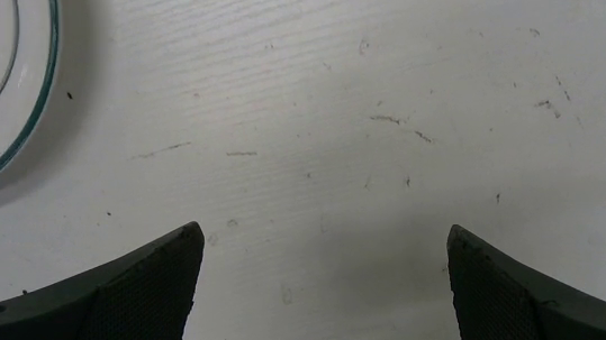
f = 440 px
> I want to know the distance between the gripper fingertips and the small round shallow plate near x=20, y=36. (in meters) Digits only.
0.186
